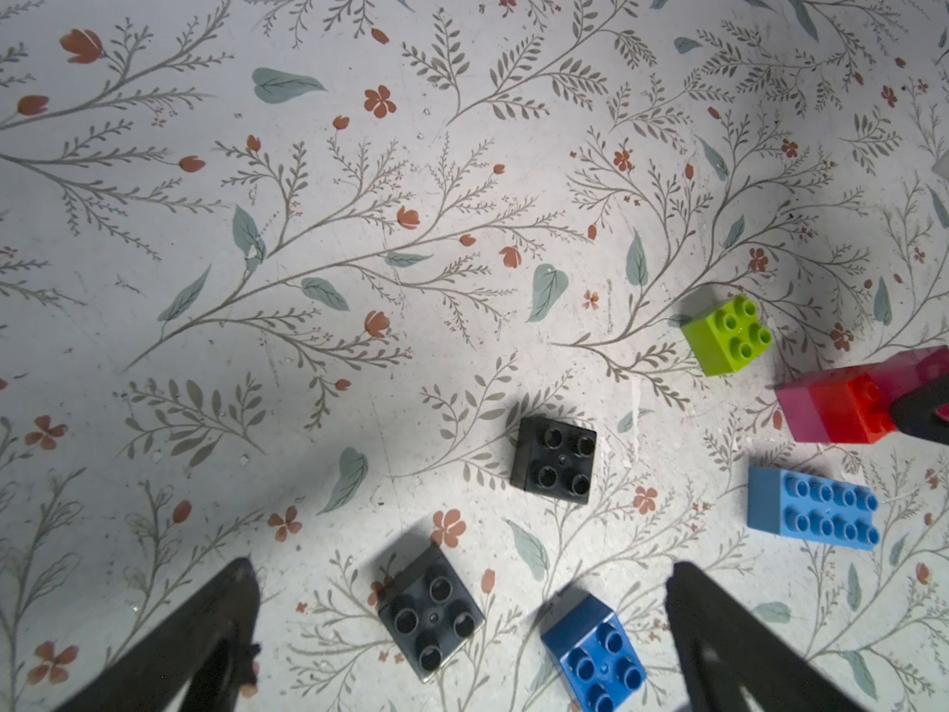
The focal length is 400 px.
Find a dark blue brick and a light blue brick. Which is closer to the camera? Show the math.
Dark blue brick: pixel (594, 653), depth ≈ 17.0 cm
Light blue brick: pixel (813, 505), depth ≈ 21.1 cm
Depths: 17.0 < 21.1
Closer to the camera: dark blue brick
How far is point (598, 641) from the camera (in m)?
0.171
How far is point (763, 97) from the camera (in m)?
0.279
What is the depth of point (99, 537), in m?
0.149
